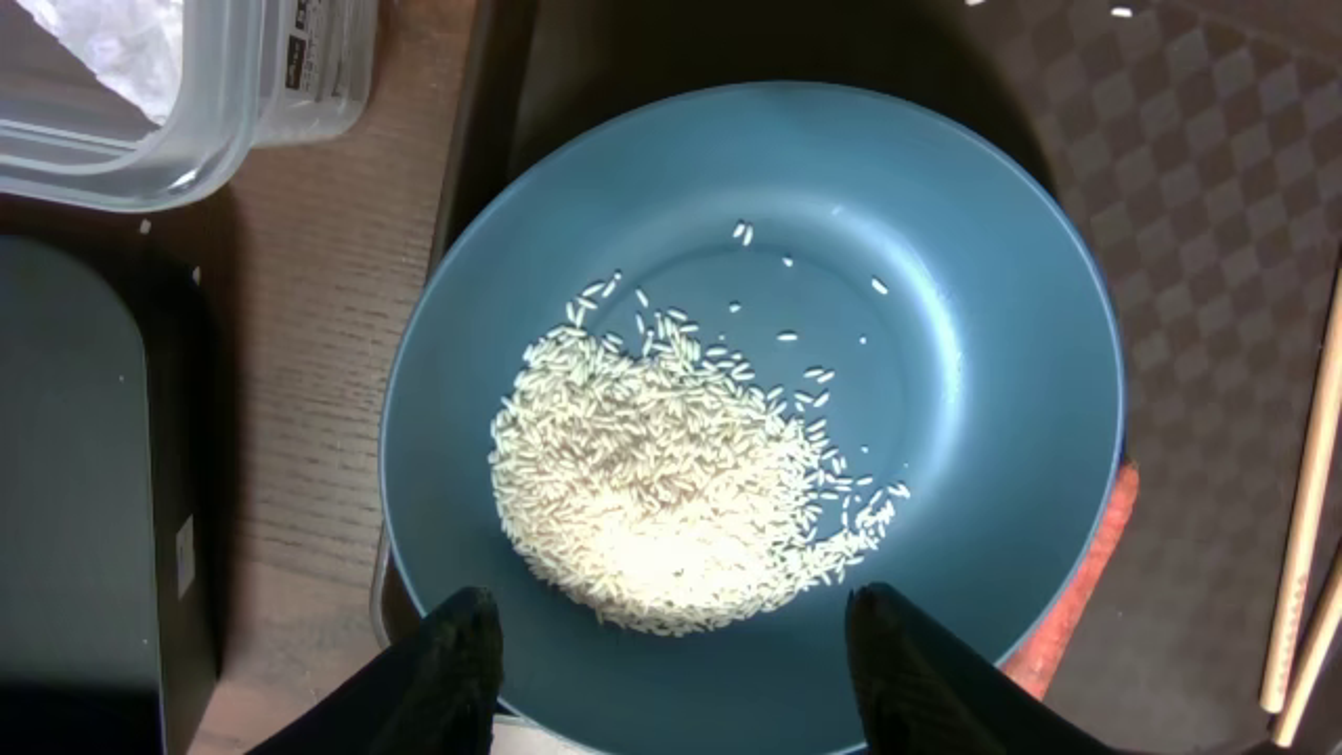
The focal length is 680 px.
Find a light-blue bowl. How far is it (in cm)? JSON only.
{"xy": [873, 191], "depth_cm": 19.0}
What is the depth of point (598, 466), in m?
0.218
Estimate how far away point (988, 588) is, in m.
0.218
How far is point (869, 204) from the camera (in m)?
0.195
